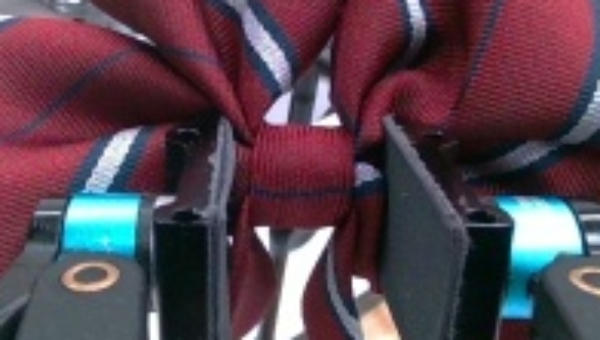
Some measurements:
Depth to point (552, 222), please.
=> approximately 0.081 m
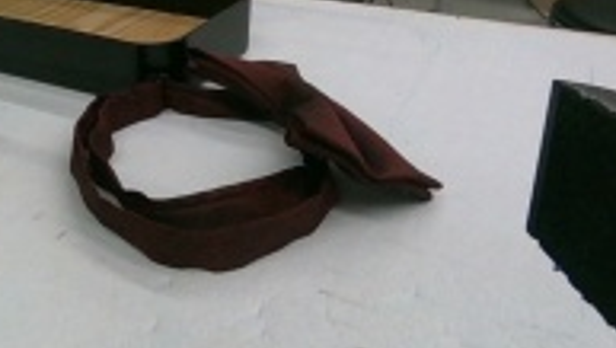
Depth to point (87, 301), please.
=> approximately 0.194 m
